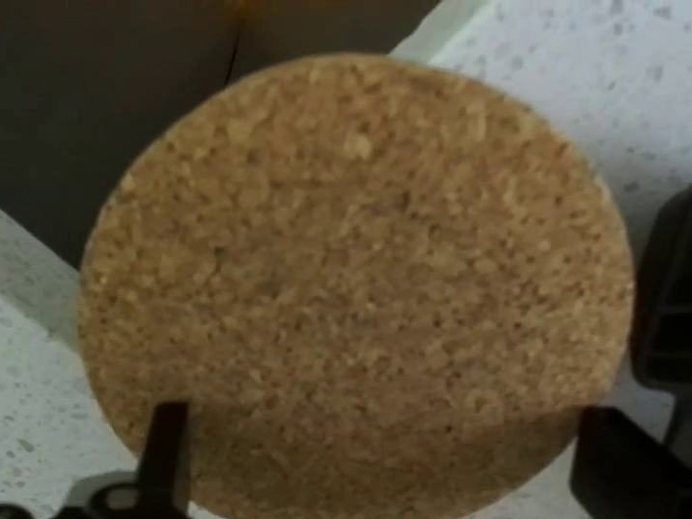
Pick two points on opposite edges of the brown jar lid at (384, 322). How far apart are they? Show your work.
Real size: about 10.9 cm
Opposite edges: (155, 140), (554, 457)
Apparent size = sqrt((554 - 155)^2 + (457 - 140)^2) = 510 px
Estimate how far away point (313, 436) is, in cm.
15.5
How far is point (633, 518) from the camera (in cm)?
13.6
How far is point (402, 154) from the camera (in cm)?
12.5
